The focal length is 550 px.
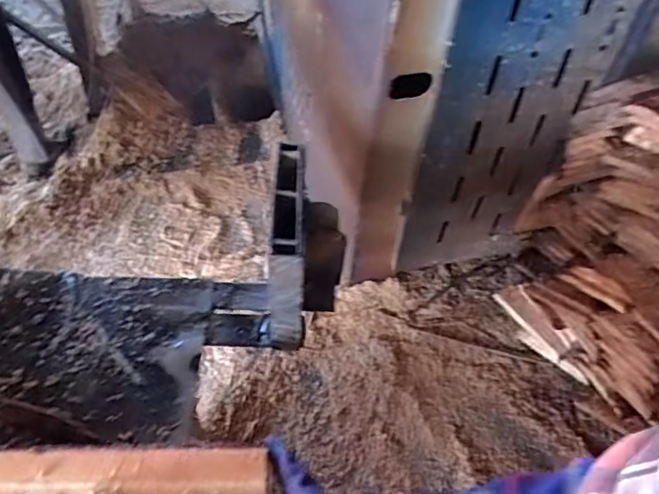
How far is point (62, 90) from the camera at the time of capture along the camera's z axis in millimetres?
2410

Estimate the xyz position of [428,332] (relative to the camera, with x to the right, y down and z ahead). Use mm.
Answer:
(289, 251, 1640)

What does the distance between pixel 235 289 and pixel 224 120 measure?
1.75m

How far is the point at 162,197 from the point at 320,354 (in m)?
0.92

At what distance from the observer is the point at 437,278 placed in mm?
1788

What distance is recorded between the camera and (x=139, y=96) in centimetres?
222.5

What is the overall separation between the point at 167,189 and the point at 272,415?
3.388 feet

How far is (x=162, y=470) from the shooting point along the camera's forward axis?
512 millimetres

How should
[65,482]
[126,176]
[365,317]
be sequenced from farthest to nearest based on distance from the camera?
[126,176] → [365,317] → [65,482]

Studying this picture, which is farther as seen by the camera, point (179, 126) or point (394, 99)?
point (179, 126)

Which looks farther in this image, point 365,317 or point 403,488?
point 365,317

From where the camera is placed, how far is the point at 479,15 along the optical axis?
1.09m

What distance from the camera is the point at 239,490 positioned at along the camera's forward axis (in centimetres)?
50.7

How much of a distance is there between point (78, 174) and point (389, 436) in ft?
4.91

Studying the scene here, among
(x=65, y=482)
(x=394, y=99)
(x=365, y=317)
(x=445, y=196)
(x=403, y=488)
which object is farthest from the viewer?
(x=365, y=317)

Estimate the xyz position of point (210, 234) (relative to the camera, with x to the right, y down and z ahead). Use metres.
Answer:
(-0.410, -0.044, 1.858)

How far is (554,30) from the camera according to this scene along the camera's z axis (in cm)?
115.7

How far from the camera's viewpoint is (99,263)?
1.77 meters

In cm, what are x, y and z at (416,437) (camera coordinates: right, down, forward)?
(22.4, 49.3, 143.8)

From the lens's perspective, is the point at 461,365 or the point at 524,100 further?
the point at 461,365

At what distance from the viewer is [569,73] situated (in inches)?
49.21

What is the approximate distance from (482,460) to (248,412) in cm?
60.5

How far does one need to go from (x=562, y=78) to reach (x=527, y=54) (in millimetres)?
123
